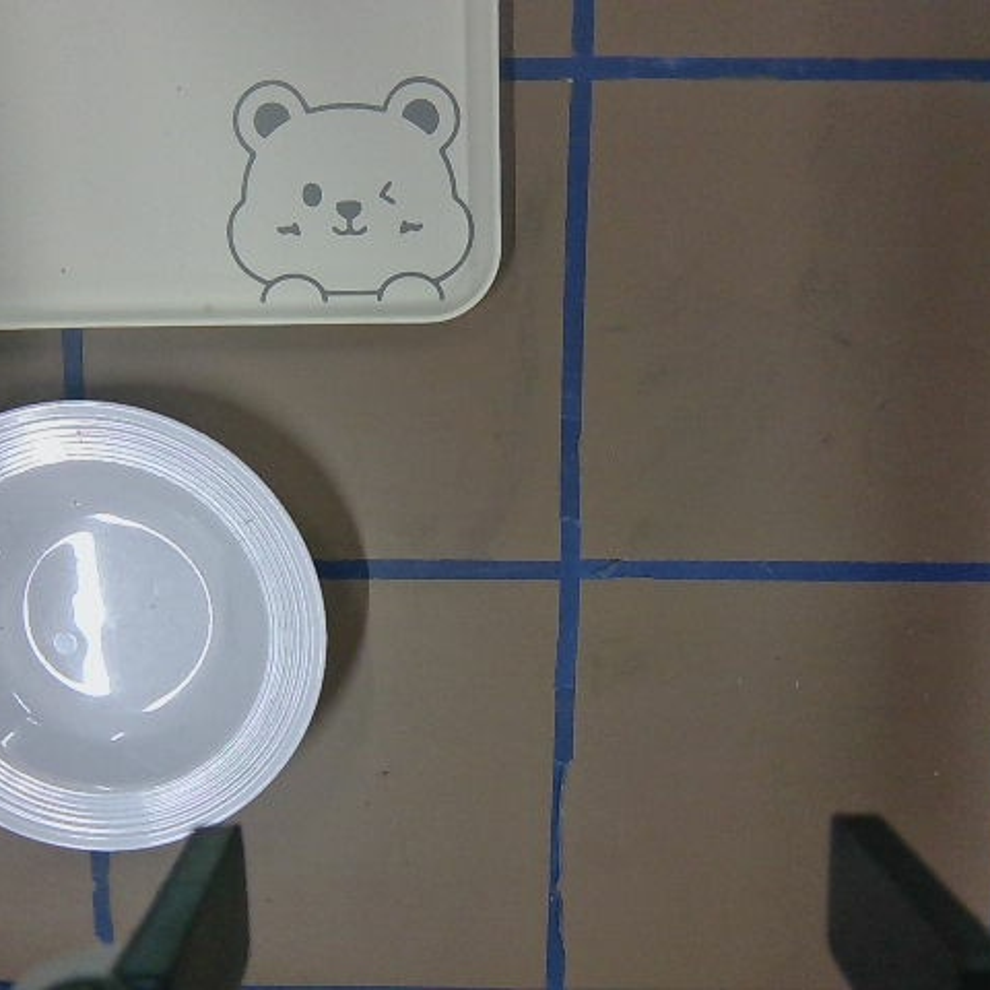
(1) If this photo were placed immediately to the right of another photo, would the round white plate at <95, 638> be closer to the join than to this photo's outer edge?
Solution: yes
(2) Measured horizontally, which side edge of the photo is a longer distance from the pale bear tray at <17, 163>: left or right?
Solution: right
